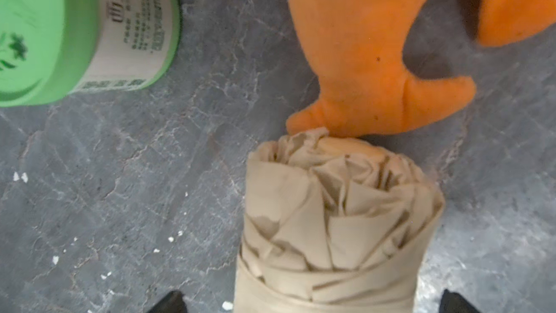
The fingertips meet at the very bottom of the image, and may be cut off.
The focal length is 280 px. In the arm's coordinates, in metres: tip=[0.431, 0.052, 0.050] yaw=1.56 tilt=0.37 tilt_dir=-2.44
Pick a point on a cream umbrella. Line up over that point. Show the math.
Cream umbrella: at (345, 206)
Where the gripper would land: (319, 304)
Error right in the picture: about 0.009 m
Error up in the picture: about 0.036 m
Picture right, in the arm's axes = (cos(yaw), sin(yaw)) = (cos(1.56), sin(1.56)) = (0.011, 1.000)
Picture up, in the arm's axes = (-sin(yaw), cos(yaw)) = (-1.000, 0.011)
Move = error right * picture right + error up * picture up = 0.009 * (0.011, 1.000) + 0.036 * (-1.000, 0.011) = (-0.036, 0.009) m
Target = tip + move = (0.431, 0.052) + (-0.036, 0.009) = (0.395, 0.061) m
Length of the move = sqrt((-0.036)^2 + 0.009^2) = 0.037 m
Lined up before moving (within 0.02 m)? 0.037 >= 0.02, so no
